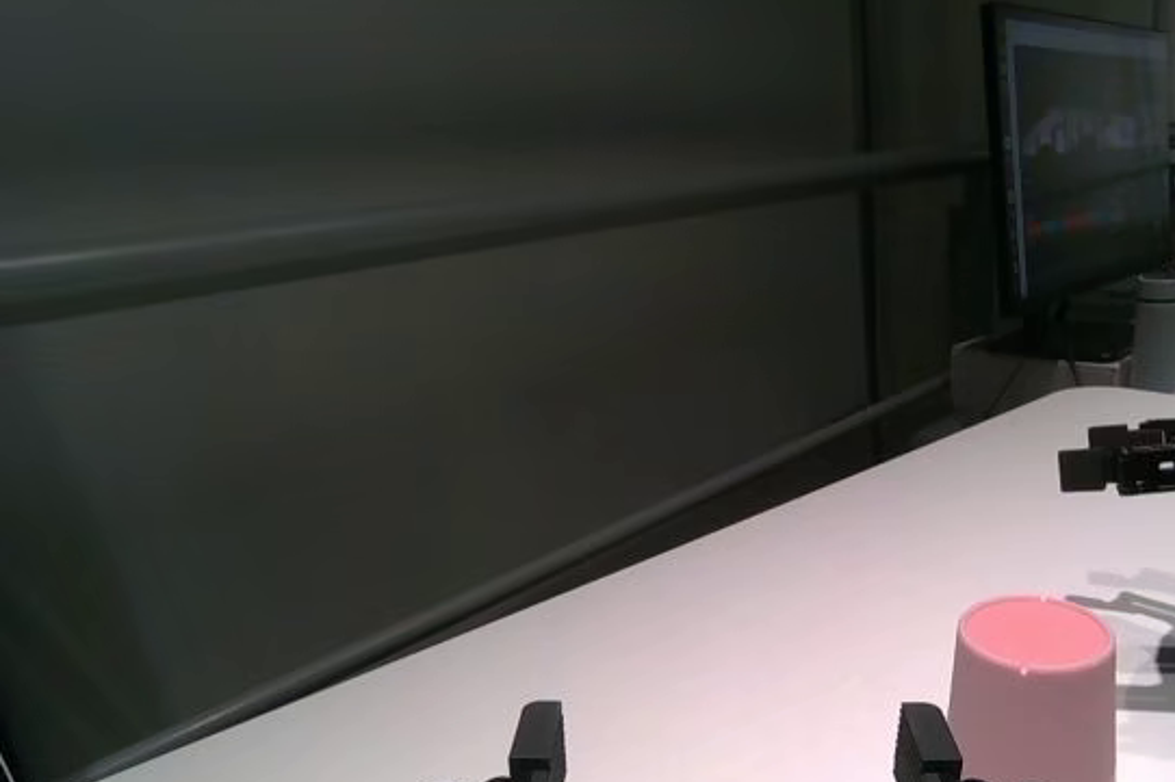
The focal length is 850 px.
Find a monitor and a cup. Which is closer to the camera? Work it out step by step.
Monitor: pixel (1076, 87), depth ≈ 114.3 cm
Cup: pixel (1033, 692), depth ≈ 28.0 cm
Depths: 28.0 < 114.3
Answer: cup
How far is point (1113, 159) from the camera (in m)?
1.249
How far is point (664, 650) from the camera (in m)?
0.473
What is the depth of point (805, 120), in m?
1.315
